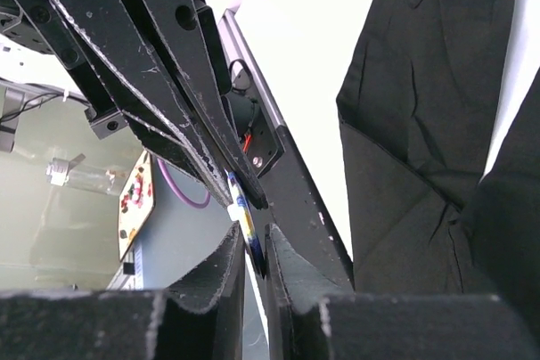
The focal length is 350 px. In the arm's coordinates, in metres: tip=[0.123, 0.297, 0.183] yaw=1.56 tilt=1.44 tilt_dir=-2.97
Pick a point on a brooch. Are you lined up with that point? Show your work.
Brooch: pixel (242, 211)
Going straight down, the gripper lands at: (442, 275)
Error right in the image ~ 0.011 m (measured in the arm's xy plane; from this camera angle, the point appears left of the landing spot)
Error up in the image ~ 0.000 m
Image right, in the arm's axes = (cos(yaw), sin(yaw)) = (cos(1.56), sin(1.56)) = (0.011, 1.000)
Image up, in the arm's axes = (-sin(yaw), cos(yaw)) = (-1.000, 0.011)
Move = error right * image right + error up * image up = 0.011 * (0.011, 1.000) + 0.000 * (-1.000, 0.011) = (0.000, 0.011) m
Goal = tip + move = (0.123, 0.297) + (0.000, 0.011) = (0.123, 0.308) m
Distance to move = sqrt(0.000**2 + 0.011**2) = 0.011 m
Lined up (within 0.02 m)? 0.011 < 0.02, so yes
